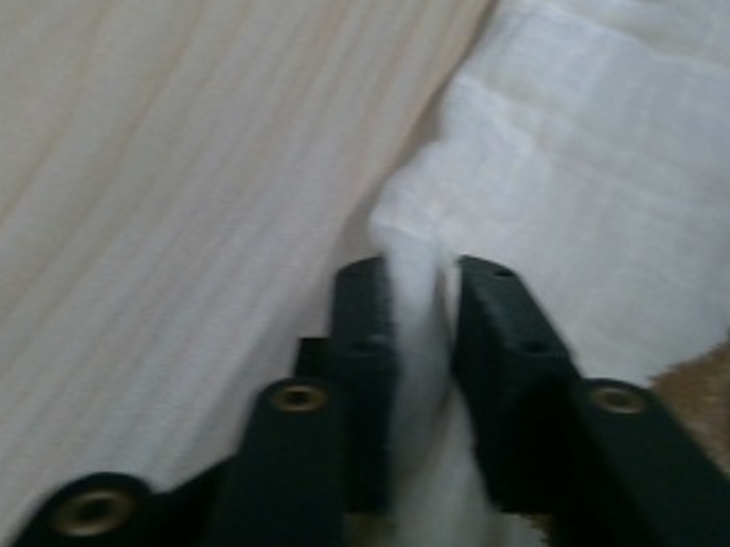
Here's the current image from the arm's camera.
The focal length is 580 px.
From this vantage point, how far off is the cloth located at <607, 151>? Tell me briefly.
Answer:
Roughly 4.8 inches.
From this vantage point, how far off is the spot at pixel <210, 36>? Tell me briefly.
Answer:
Roughly 5.6 inches.
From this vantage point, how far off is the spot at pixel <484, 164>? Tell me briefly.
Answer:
Roughly 4.5 inches.
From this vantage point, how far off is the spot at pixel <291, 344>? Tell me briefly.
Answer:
Roughly 4.5 inches.
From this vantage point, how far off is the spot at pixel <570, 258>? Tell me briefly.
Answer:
Roughly 4.2 inches.
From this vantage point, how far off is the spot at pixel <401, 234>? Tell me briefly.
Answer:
Roughly 4.0 inches.
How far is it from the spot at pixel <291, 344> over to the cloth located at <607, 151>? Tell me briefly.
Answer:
Somewhere around 3.0 inches.
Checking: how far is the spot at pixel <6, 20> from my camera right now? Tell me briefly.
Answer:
It's roughly 5.6 inches from the lens.
